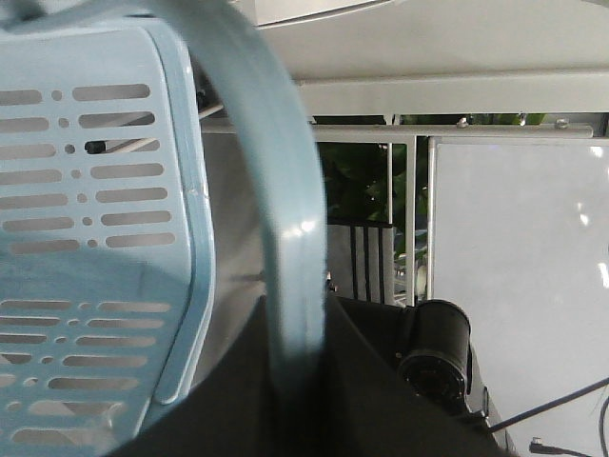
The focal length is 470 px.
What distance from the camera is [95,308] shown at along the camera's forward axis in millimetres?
306

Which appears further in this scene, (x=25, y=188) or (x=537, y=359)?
(x=537, y=359)

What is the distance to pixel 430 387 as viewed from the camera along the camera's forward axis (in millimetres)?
488

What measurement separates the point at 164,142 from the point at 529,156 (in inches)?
37.44

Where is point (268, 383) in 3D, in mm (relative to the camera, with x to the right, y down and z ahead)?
(-4, 29, 78)

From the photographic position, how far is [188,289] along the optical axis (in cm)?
31.6

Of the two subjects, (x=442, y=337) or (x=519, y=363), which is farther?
(x=519, y=363)

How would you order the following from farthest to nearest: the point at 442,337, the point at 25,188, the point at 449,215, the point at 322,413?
the point at 449,215 → the point at 442,337 → the point at 25,188 → the point at 322,413

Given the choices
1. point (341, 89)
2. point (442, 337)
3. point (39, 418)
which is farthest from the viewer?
point (341, 89)

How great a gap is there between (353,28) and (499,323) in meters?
0.87

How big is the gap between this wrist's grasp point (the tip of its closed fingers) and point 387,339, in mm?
467

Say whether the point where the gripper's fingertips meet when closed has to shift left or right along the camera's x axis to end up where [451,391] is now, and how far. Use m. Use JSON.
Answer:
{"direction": "right", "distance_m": 0.150}

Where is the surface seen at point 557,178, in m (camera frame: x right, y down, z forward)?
(0.569, -0.064, 1.025)

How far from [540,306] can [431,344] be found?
2.783ft

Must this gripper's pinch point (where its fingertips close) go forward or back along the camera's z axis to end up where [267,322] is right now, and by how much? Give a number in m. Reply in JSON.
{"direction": "back", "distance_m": 0.037}

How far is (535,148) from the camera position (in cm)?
101.9

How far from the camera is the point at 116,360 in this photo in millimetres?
274

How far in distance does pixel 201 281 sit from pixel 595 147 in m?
0.97

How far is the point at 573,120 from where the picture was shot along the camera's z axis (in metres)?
1.21

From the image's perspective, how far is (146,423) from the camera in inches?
9.57

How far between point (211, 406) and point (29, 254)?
0.958 feet

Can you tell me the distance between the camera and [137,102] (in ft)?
0.91

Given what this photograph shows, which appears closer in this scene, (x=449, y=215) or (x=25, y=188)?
(x=25, y=188)

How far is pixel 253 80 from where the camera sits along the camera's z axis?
7.3 centimetres

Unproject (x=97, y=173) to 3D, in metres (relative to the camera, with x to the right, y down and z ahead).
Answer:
(-0.125, -0.022, 0.301)

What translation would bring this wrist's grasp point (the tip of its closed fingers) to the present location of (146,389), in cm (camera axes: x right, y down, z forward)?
(-8.2, 7.0, 13.9)

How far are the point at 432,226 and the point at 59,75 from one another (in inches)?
39.63
